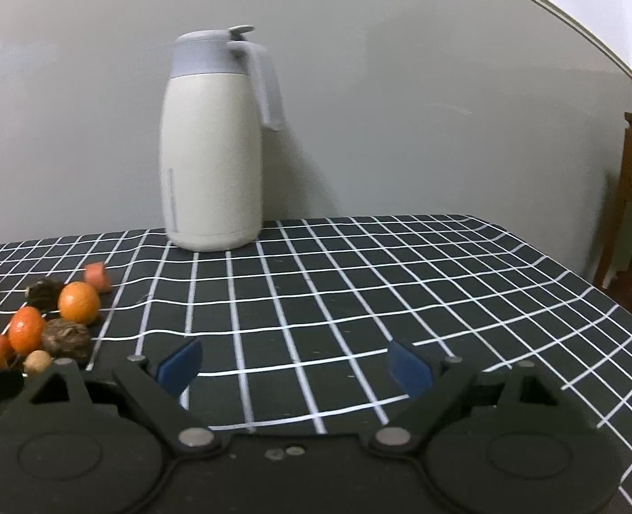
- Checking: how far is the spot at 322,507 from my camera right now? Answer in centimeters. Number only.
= 4.0
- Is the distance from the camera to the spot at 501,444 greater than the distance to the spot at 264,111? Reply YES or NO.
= NO
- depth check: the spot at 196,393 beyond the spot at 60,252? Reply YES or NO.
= NO
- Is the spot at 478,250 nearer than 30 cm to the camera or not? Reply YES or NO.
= NO
